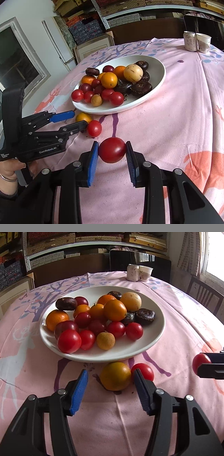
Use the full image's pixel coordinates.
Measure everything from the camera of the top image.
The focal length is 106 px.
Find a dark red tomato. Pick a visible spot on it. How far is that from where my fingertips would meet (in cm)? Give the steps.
Where the fingertips would meet: at (113, 146), depth ≈ 12.9 cm
Dark red tomato: at (111, 150), depth ≈ 11.1 cm
Forward = object depth - fingertip depth = 11.1 - 12.9 = -1.8 cm
Right of the fingertips ≈ -0.2 cm
Down from the fingertips ≈ -0.1 cm
Total distance = sqrt(forward^2 + right^2 + down^2) = sqrt((-1.8)^2 + (-0.2)^2 + (-0.1)^2) = 1.8 cm
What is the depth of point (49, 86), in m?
1.184
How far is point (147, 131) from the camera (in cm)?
17.1
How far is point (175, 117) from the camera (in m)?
0.164
